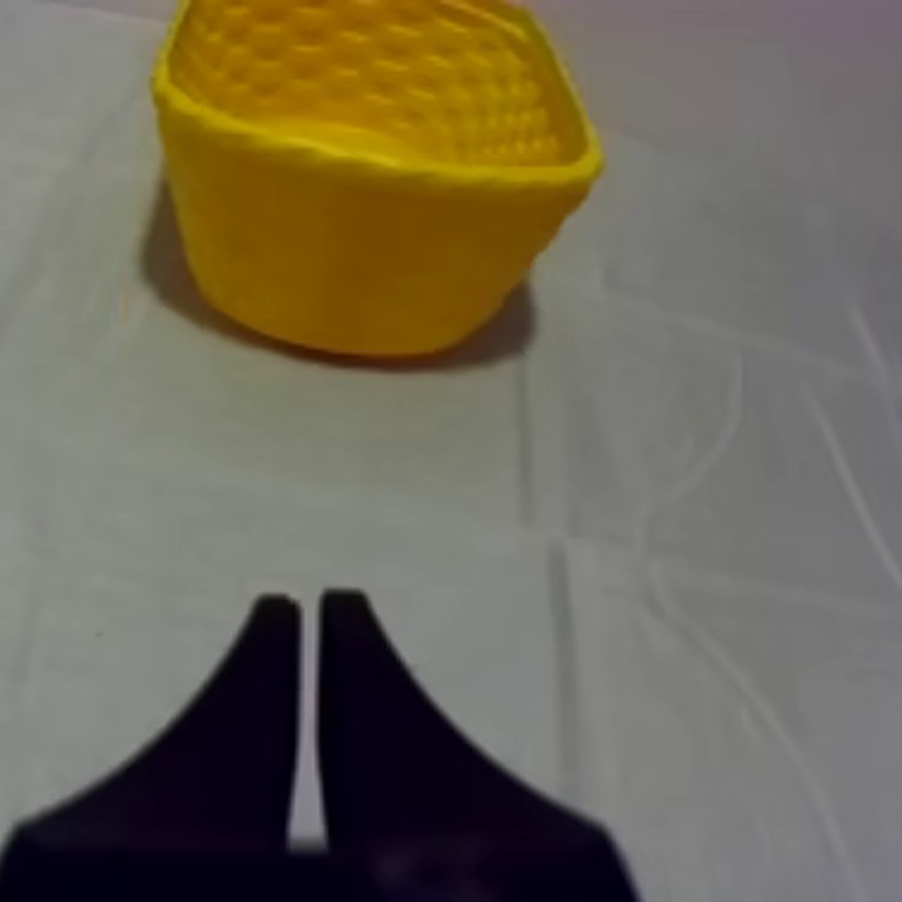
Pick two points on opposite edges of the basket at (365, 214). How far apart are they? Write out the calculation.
Real size ≈ 16.5 cm
Edge pixels: (166, 179), (596, 179)
Size in the image = 596 − 166 = 430 px
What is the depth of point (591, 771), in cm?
29.0
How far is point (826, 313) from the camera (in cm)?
53.2
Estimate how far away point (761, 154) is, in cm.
63.2
